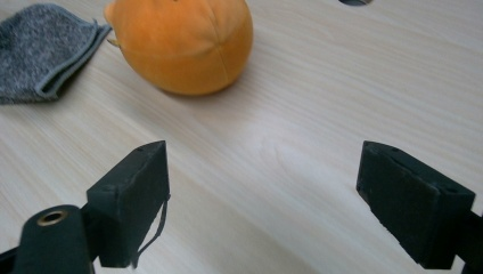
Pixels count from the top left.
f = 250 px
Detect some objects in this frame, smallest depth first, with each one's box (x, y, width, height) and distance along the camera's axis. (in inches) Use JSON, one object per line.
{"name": "orange plush toy", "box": [105, 0, 148, 95], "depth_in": 7.6}
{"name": "gray cloth", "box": [0, 3, 110, 101], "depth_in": 11.0}

